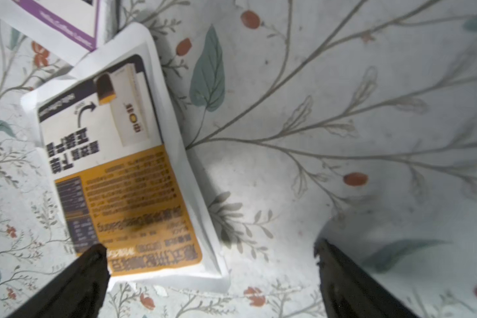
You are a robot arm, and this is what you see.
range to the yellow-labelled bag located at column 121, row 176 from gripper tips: 58 millimeters
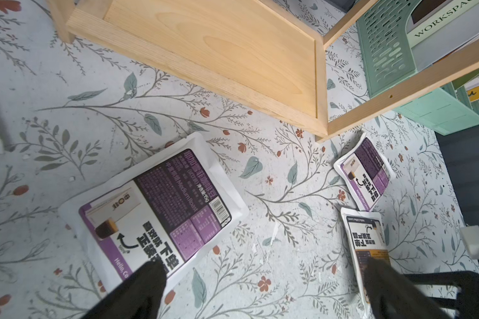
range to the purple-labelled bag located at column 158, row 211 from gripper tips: 120 millimeters
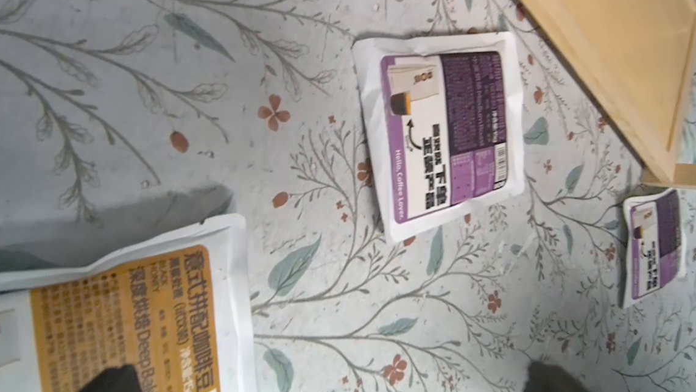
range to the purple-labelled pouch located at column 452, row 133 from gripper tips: 159 millimeters
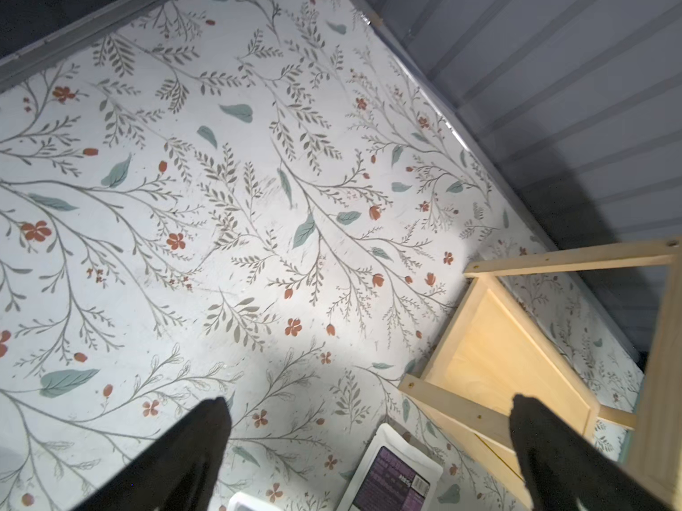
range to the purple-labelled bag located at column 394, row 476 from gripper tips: 276 millimeters
